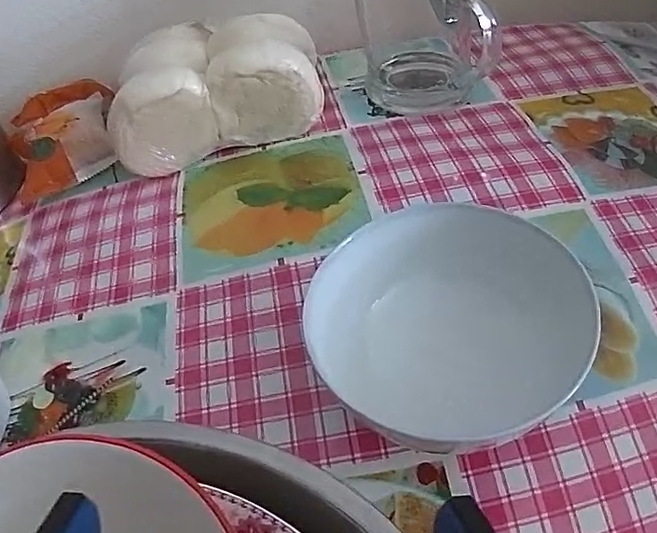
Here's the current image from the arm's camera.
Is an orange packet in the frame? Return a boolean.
true

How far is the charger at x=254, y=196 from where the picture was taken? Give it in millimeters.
not in the image

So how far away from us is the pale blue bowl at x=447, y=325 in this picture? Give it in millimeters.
239 millimeters

